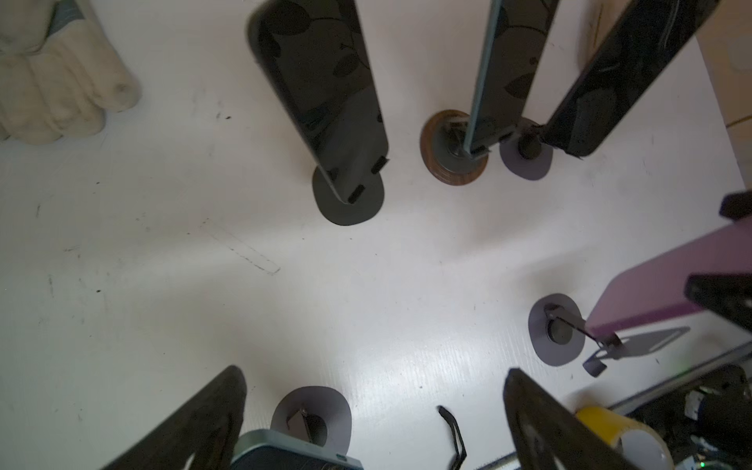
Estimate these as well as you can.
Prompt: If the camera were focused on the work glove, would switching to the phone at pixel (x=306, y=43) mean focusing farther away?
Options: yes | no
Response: no

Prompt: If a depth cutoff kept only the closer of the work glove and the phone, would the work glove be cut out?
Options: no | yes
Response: yes

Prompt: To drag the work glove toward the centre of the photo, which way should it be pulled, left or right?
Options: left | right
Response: right

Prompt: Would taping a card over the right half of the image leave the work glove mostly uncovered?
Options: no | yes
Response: yes

